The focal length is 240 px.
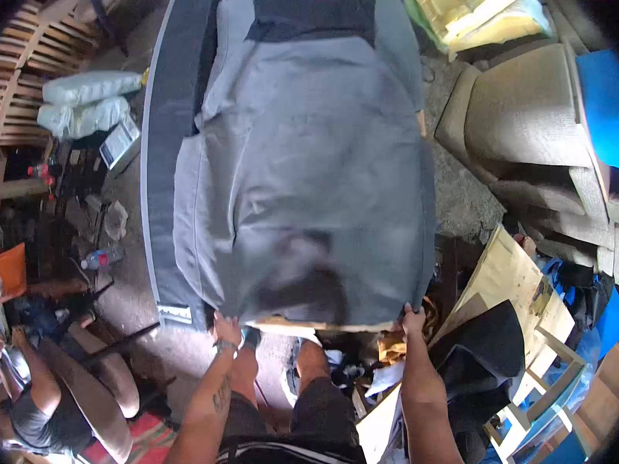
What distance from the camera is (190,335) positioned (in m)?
0.985

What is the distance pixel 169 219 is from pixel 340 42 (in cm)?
65.5

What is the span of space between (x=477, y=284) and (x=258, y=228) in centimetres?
55.3

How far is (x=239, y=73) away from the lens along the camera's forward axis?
20.11 inches

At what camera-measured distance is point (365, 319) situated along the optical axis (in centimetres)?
63.3

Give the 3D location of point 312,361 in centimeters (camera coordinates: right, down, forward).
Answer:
(1.2, 39.6, 65.3)

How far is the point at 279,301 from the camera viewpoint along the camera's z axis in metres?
0.625

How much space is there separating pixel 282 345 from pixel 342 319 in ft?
1.749

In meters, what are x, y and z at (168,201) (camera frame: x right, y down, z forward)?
(-0.343, -0.078, 0.506)

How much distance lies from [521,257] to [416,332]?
1.157 ft

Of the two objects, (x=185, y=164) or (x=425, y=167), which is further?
(x=425, y=167)

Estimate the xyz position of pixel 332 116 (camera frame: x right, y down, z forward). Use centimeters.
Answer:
(5.8, -28.9, 54.1)

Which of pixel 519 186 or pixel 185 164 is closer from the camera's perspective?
pixel 185 164

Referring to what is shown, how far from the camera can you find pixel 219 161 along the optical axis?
0.557 m

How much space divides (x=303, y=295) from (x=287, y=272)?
78mm

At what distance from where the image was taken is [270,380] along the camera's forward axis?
1047 millimetres

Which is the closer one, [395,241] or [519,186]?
[395,241]

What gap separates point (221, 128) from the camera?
0.545m

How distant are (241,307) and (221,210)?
0.897 feet

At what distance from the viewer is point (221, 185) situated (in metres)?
0.560

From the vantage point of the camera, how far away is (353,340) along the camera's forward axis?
1002mm
